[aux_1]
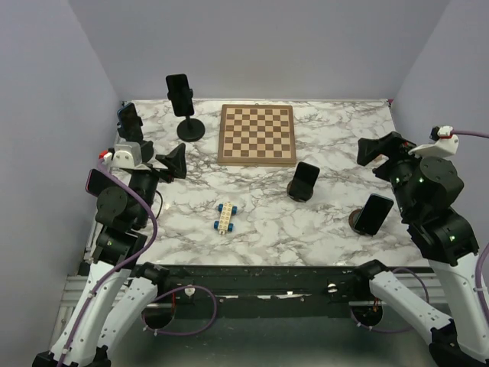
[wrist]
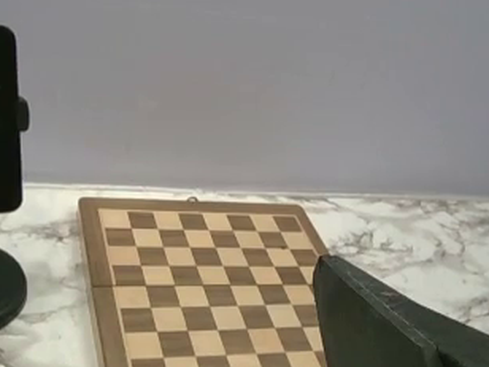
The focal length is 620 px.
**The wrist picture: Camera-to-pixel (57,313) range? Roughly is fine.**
23in

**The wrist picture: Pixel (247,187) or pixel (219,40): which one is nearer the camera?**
pixel (219,40)

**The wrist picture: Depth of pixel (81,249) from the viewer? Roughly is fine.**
26in

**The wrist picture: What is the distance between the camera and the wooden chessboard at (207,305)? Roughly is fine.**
25in

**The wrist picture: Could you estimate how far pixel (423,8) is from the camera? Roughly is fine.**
31in

